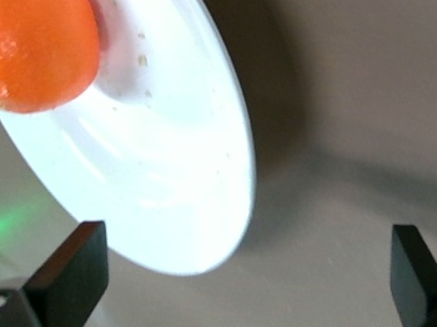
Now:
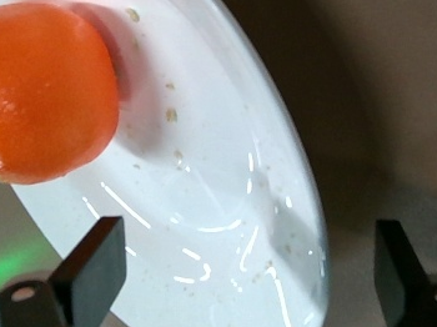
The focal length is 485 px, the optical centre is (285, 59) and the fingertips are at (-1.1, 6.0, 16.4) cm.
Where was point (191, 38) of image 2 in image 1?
out of view
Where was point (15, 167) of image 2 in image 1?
[16, 95]
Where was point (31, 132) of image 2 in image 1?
[30, 66]
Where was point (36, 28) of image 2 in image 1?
out of view
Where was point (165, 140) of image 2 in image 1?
[137, 82]
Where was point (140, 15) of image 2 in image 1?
out of view
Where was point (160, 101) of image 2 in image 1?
[133, 49]
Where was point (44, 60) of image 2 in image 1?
[40, 9]
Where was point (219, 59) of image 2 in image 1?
[182, 16]
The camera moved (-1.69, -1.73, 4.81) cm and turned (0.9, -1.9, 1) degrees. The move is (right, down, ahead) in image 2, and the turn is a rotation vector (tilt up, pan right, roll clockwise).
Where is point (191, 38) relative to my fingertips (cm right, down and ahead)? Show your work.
Same point in image 1: out of view, so can't triangulate
Estimated depth: about 16.4 cm
Right of the camera = (x - centre x) * depth / focal length = (191 - 285) * 16.4 / 485 = -3.2 cm
Down from the camera = (y - centre y) * depth / focal length = (38 - 59) * 16.4 / 485 = -0.7 cm
From the fingertips = (right, down, depth) - fingertips = (-3.2, -0.7, 16.4) - (-1.1, 6.0, 16.4) = (-2.1, -6.7, 0.0) cm
Between the fingers? no
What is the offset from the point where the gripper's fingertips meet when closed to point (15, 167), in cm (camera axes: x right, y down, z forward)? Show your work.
Same point in image 1: (16, 95)
Lens distortion: small
Without the rotation = (16, 95) rotated by (-0.9, 1.9, -1) degrees = (37, 106)
Parallax in y = 106 - 167 = -61 px
Pixels from centre = 106 - 59 = 47 px
Depth = (focal length * move down - pixels from centre * move ahead) / parallax = (485 * (-1.73) - 47 * 4.81) / (-61) = (-839.05 - 226.07) / (-61) = -1065.12 / (-61) = 17.5 cm
Right of the camera = (x - centre x) * depth / focal length = (15 - 285) * 17.5 / 485 = -9.7 cm
Down from the camera = (y - centre y) * depth / focal length = (167 - 59) * 17.5 / 485 = 3.9 cm
From the fingertips = (right, down, depth) - fingertips = (-9.7, 3.9, 17.5) - (-1.1, 6.0, 16.4) = (-8.6, -2.1, 1.1) cm
Between the fingers? no
